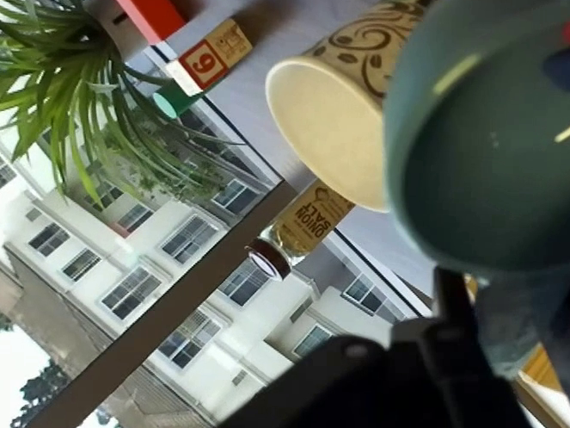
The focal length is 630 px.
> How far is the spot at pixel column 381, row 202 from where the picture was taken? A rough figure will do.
31cm
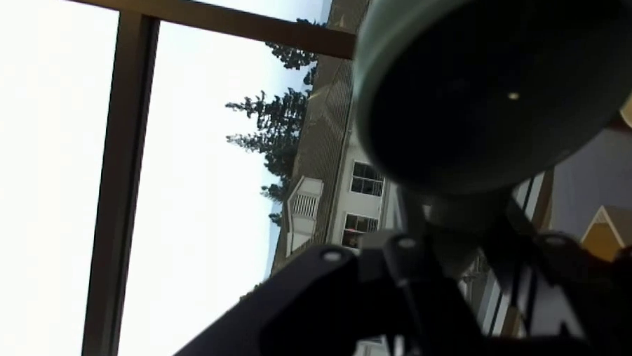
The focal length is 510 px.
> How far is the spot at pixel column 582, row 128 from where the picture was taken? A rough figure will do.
12cm
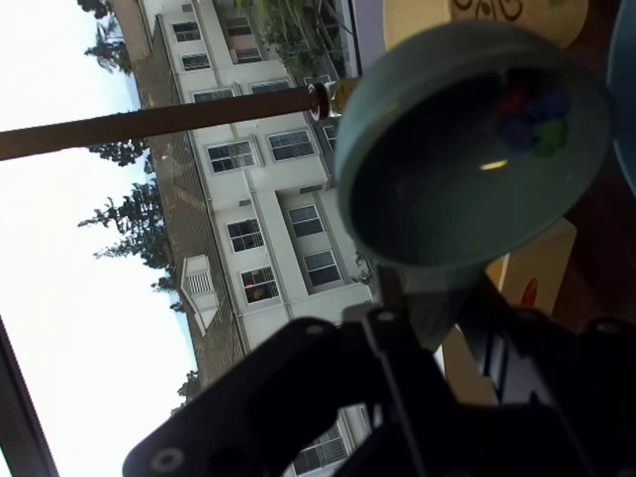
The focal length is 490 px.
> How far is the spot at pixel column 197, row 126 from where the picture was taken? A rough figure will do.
100cm
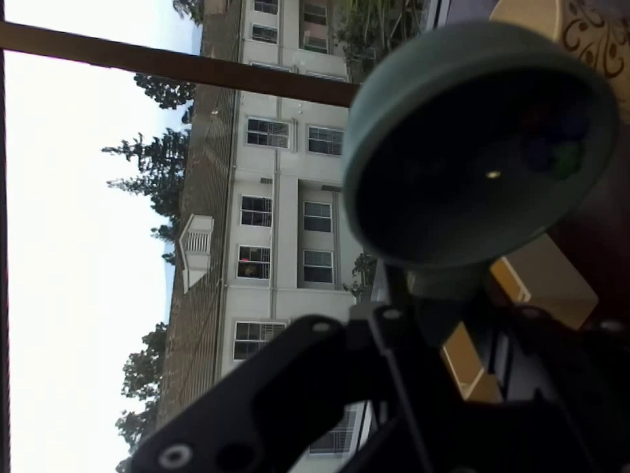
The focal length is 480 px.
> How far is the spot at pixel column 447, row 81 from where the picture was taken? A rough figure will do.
9cm
